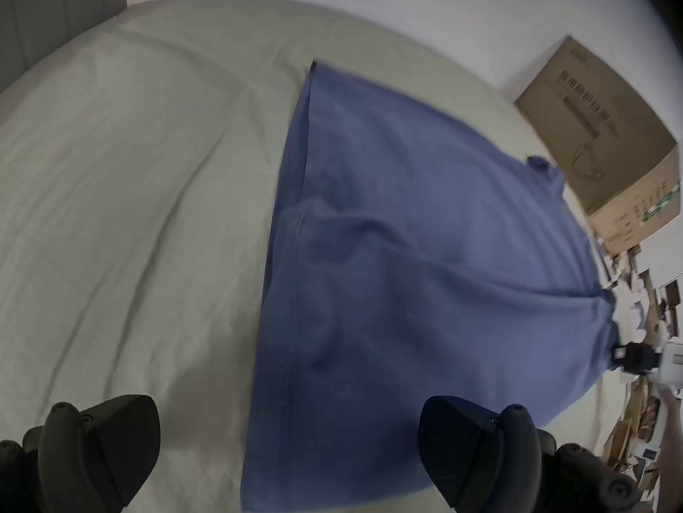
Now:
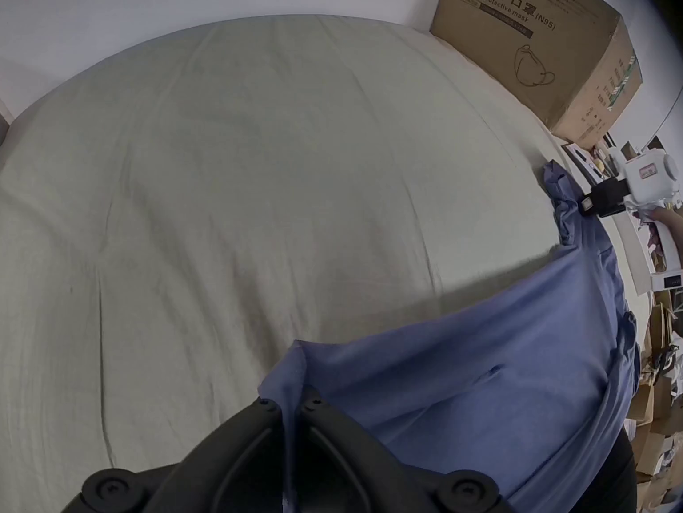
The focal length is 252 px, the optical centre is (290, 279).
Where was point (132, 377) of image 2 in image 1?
[254, 156]
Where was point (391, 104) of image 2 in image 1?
[482, 124]
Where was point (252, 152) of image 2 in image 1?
[391, 91]
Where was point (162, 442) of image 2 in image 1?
[262, 222]
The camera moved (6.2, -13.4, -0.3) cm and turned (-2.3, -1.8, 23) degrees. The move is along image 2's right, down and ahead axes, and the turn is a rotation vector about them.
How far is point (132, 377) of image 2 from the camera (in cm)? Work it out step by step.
Match in image 1: (254, 156)
Lens distortion: too large to triangulate
Depth by eye: about 14.3 cm
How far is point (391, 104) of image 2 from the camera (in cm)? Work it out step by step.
Match in image 1: (482, 124)
Lens distortion: too large to triangulate
Depth by eye: about 25.5 cm
